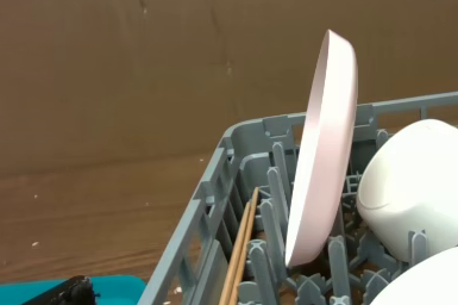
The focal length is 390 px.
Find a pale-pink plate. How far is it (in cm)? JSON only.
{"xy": [331, 112], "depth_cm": 22.2}
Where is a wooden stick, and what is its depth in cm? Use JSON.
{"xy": [249, 216], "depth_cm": 41.7}
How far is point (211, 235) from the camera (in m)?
0.323
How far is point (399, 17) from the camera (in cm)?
55.0
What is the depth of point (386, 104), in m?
0.423
